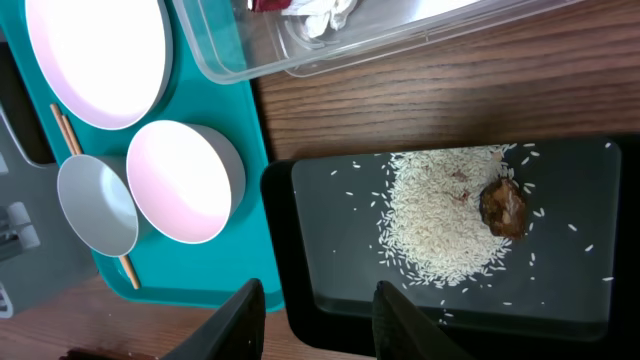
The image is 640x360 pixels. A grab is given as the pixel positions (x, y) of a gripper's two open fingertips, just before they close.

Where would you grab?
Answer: [[464, 199], [541, 207]]

